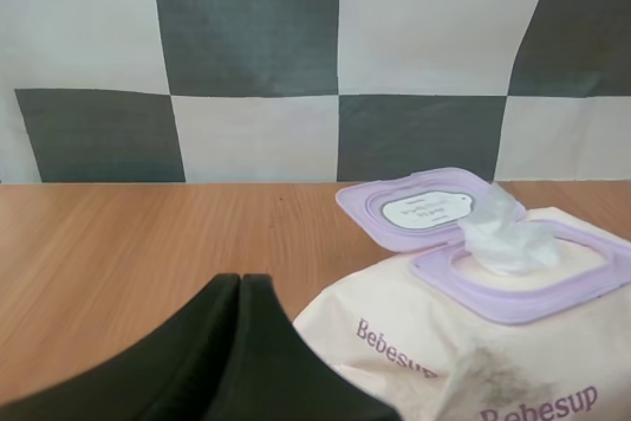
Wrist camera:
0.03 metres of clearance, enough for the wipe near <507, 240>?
Nope

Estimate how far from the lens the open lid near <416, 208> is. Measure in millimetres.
The open lid near <416, 208> sits about 282 millimetres away.

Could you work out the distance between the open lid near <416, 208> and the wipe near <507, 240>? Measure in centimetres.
It's about 6.8 centimetres.

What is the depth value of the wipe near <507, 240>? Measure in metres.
Depth: 0.221 metres.

